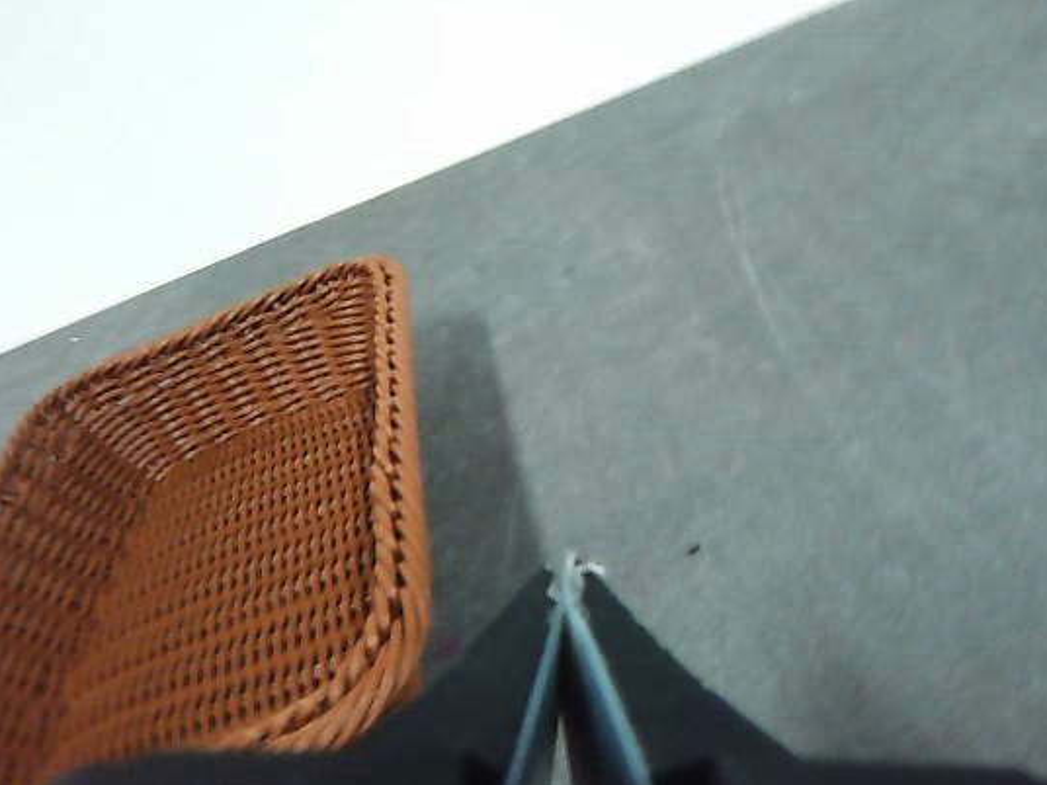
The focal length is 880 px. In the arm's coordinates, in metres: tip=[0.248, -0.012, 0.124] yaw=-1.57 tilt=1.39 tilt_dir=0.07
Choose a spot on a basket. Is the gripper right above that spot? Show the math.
Basket: pixel (188, 518)
Going straight down, the gripper lands: below the image
Gap right in the image ≈ -0.217 m
Gap up in the image ≈ 0.214 m
Image right, in the arm's axes = (cos(yaw), sin(yaw)) = (cos(-1.57), sin(-1.57)) = (0.001, -1.000)
Image up, in the arm's axes = (-sin(yaw), cos(yaw)) = (1.000, 0.001)
Move = gap right * image right + gap up * image up = -0.217 * (0.001, -1.000) + 0.214 * (1.000, 0.001) = (0.214, 0.217) m
Target = tip + move = (0.248, -0.012) + (0.214, 0.217) = (0.462, 0.205) m
Distance to move = sqrt(0.214^2 + 0.217^2) = 0.305 m
Lined up (within 0.02 m)? 0.305 >= 0.02, so no
